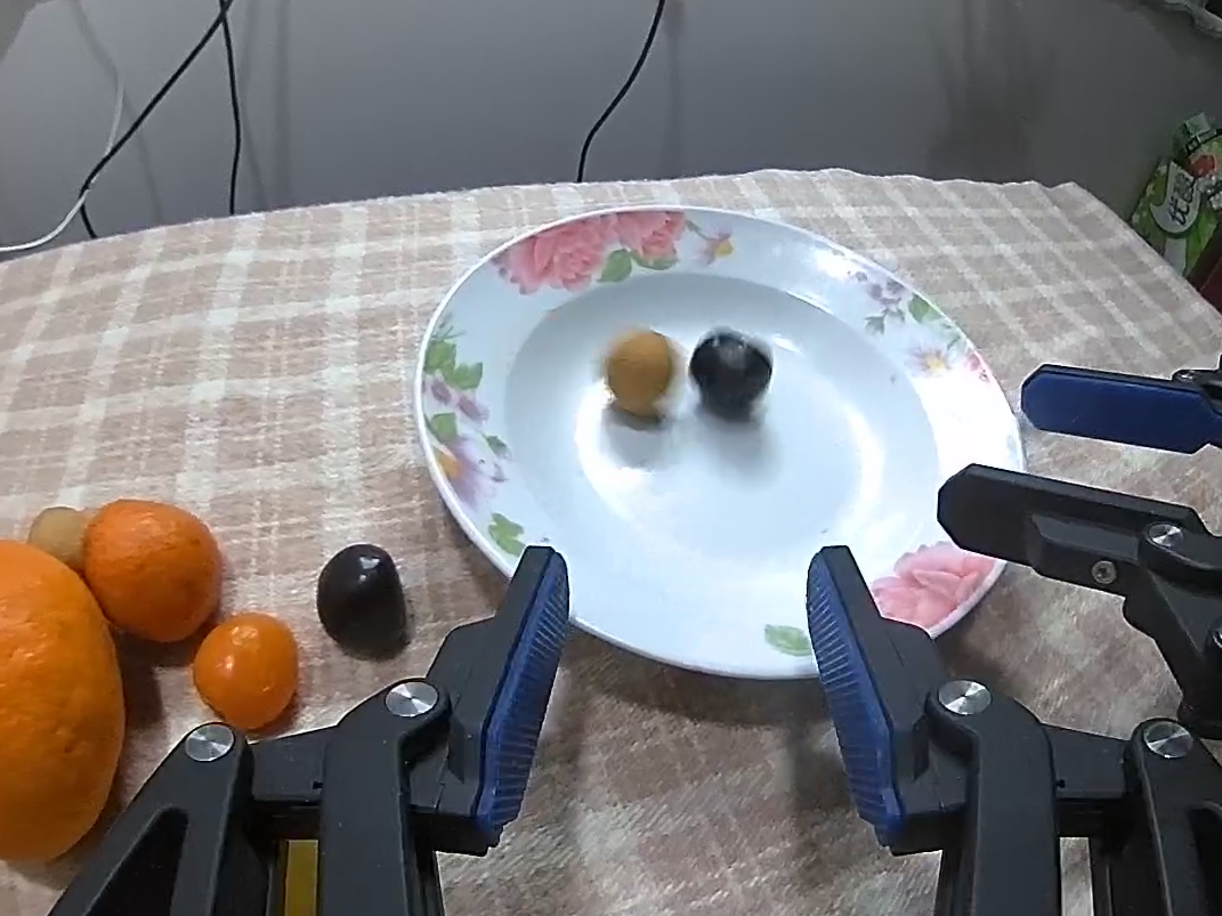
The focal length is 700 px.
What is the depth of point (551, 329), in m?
0.224
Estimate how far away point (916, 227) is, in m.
0.368
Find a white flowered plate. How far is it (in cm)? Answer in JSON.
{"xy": [686, 525], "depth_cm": 19.3}
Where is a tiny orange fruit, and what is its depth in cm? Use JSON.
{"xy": [248, 654], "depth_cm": 12.6}
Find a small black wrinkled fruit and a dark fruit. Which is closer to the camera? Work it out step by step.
Small black wrinkled fruit: at (730, 365), depth ≈ 21.0 cm
Dark fruit: at (362, 613), depth ≈ 14.4 cm
Comparison: 14.4 < 21.0
Closer: dark fruit
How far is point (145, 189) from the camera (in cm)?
36.9
